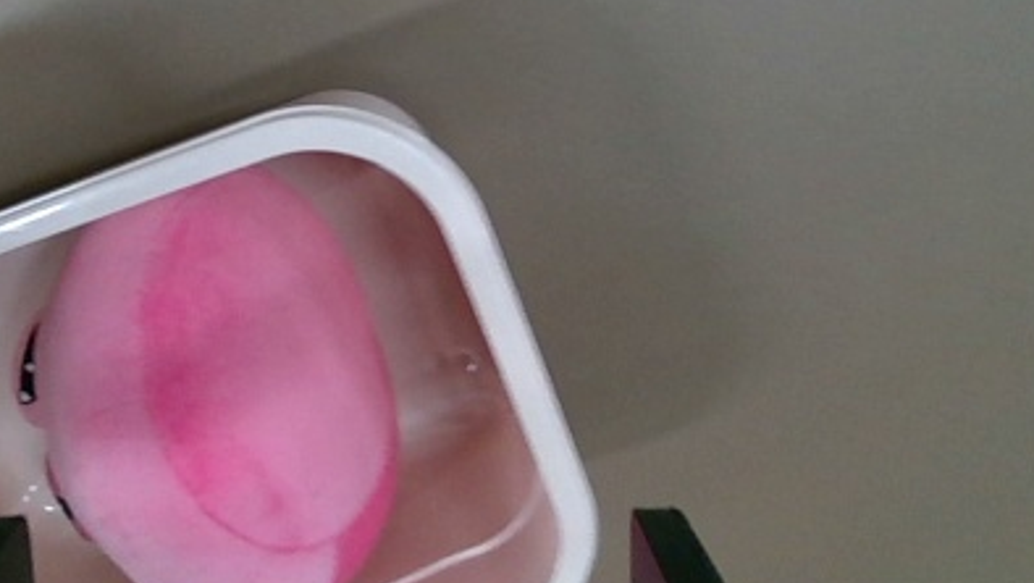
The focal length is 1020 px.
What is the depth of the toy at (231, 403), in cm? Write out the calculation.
Physical size ~ 13.9 cm
Endpoints: (48, 461), (384, 356)
Size in the image = sqrt((384 - 48)**2 + (461 - 356)**2) = 352 px
Depth = focal length * physical size / size in the image = 1020 * 13.9 / 352 = 40.3 cm
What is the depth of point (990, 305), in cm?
50.0
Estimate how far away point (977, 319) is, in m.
0.502
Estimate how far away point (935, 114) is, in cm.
47.2
